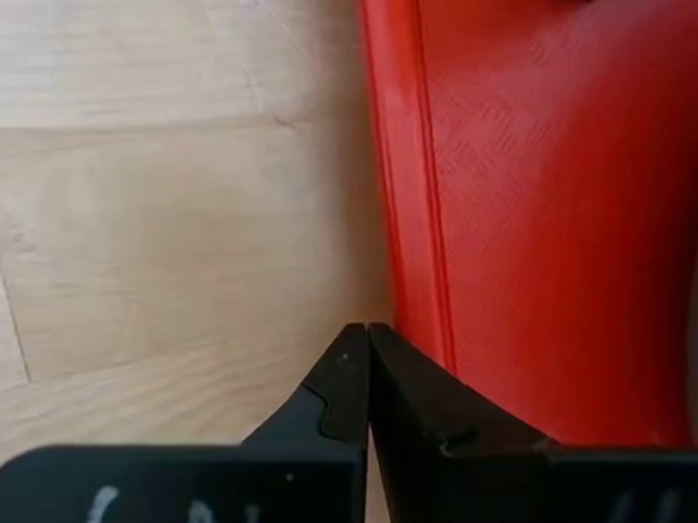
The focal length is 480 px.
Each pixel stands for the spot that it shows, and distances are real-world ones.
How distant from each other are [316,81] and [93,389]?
0.085 meters

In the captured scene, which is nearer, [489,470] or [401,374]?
[489,470]

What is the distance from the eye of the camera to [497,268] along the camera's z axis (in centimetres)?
12.7

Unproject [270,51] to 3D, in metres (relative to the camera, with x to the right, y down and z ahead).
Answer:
(-0.018, -0.047, 0.107)

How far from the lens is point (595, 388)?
0.453 feet

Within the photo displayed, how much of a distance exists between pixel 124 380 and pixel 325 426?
6.1cm

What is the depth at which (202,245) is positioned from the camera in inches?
4.13

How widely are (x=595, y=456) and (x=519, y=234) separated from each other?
0.322ft

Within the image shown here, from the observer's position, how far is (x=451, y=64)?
120 mm

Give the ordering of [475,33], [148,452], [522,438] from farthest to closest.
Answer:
[475,33], [522,438], [148,452]

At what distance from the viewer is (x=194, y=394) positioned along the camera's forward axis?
0.351 feet

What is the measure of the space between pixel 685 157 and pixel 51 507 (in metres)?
0.162

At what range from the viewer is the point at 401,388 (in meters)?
0.074

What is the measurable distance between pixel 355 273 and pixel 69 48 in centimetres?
7.8

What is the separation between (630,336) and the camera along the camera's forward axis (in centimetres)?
14.0

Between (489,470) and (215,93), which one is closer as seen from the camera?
(489,470)

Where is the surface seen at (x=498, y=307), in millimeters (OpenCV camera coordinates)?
(39, 12, 128)

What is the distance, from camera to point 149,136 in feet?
0.327

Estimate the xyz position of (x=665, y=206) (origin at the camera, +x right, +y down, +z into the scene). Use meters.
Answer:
(0.087, -0.015, 0.138)

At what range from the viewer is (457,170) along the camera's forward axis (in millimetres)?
122

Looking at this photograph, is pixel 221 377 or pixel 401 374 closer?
pixel 401 374

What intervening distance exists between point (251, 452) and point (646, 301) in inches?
5.46

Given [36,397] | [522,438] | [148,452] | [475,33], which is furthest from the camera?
[475,33]
